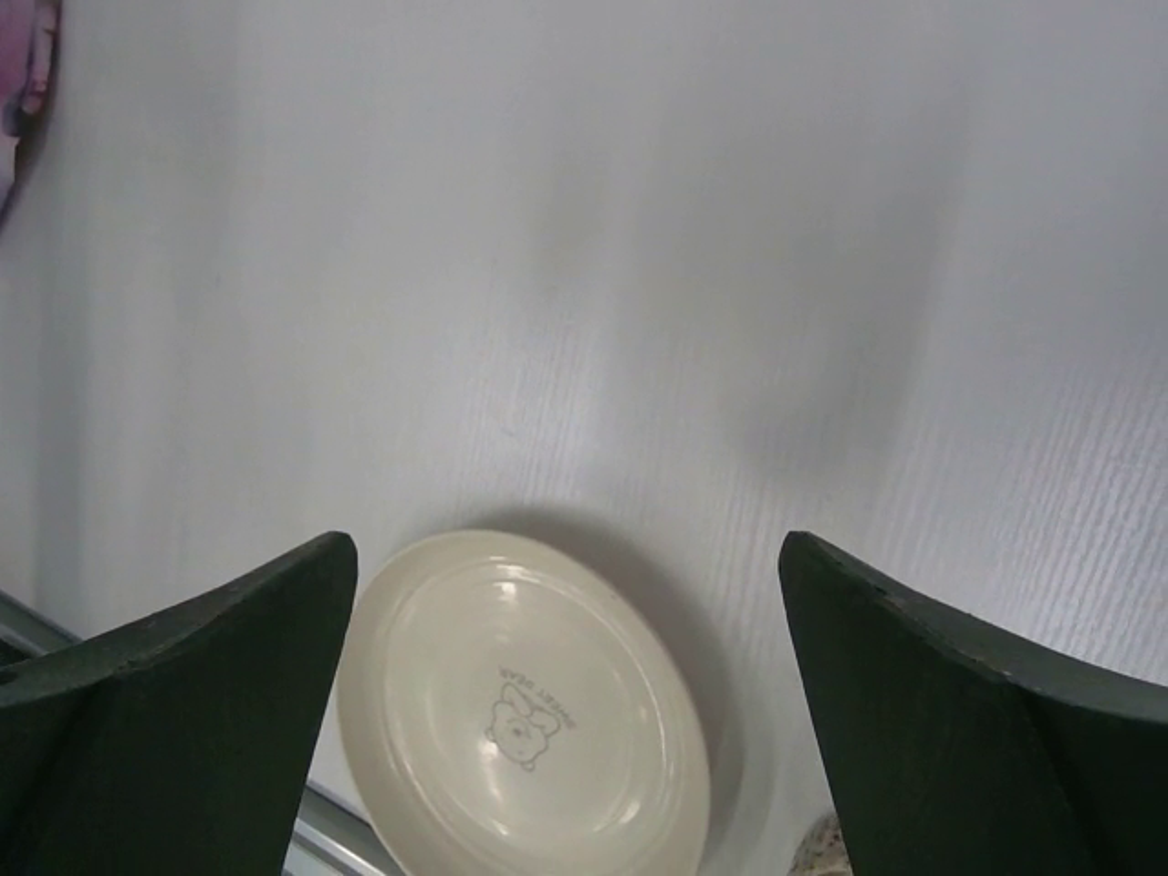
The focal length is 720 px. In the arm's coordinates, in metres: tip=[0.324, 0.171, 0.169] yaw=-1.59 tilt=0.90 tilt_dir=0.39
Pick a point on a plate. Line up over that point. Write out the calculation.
Plate: at (521, 730)
Spot straight below the gripper: (737, 473)
Gap right in the picture ≈ -0.104 m
Gap up in the picture ≈ -0.133 m
Picture right, in the arm's axes = (cos(yaw), sin(yaw)) = (cos(-1.59), sin(-1.59)) = (-0.019, -1.000)
Picture up, in the arm's axes = (-sin(yaw), cos(yaw)) = (1.000, -0.019)
Move = gap right × picture right + gap up × picture up = -0.104 × (-0.019, -1.000) + (-0.133) × (1.000, -0.019) = (-0.131, 0.107) m
Goal = tip + move = (0.324, 0.171) + (-0.131, 0.107) = (0.193, 0.278) m
Distance to move = √((-0.131)² + 0.107²) = 0.169 m
Lined up before the move (within 0.02 m)? 0.169 ≥ 0.02, so no
